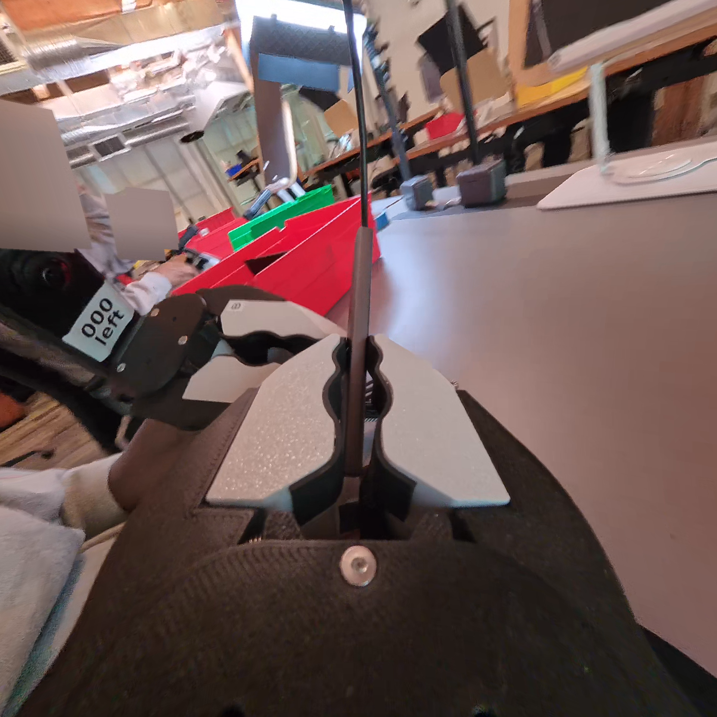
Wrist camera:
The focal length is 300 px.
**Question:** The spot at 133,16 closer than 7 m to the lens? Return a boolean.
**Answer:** true

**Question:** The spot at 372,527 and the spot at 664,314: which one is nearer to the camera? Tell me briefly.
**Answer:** The spot at 372,527, I think.

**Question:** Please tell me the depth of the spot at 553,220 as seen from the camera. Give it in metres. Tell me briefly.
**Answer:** 0.400 m, roughly.

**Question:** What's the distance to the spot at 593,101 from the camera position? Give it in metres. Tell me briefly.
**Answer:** Around 0.399 m.

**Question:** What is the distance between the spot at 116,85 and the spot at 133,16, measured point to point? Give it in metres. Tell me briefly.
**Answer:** That's roughly 1.779 m.

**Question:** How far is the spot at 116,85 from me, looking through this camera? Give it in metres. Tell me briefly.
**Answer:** I'd say 4.550 m.

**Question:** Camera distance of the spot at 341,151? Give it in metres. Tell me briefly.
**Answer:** The depth is 2.913 m.

